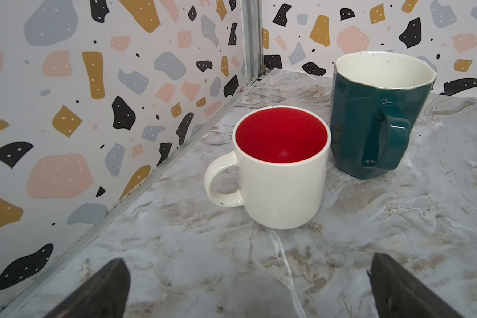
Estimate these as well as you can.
Query: Seen from the camera, does reaching the red-lined mug at column 281, row 136 from its right put the hand between the dark green mug at column 375, row 127 and the red-lined mug at column 281, row 136?
[a] no
[b] yes
Result: [b]
Query: In the camera image, the dark green mug at column 375, row 127 is absent from which side of the red-lined mug at column 281, row 136: right or left?
[a] left
[b] right
Result: [a]
